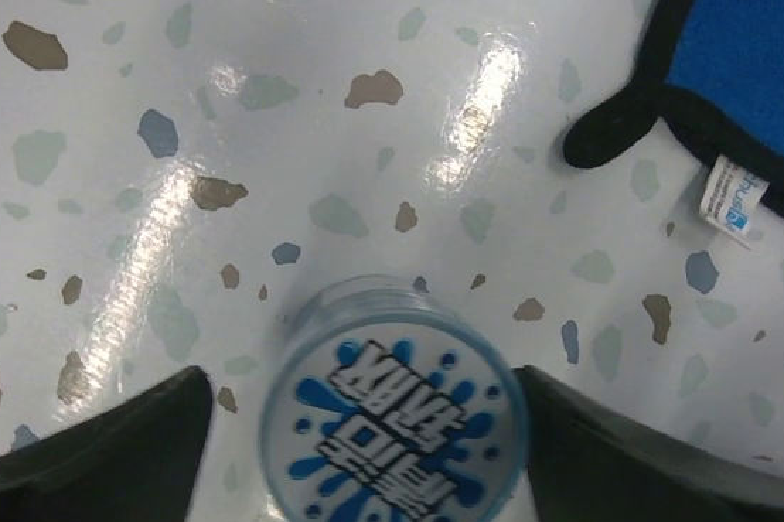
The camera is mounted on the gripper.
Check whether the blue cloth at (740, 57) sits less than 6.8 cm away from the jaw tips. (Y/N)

N

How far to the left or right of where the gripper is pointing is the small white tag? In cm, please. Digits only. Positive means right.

+12.9

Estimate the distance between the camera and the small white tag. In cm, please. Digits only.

19.0

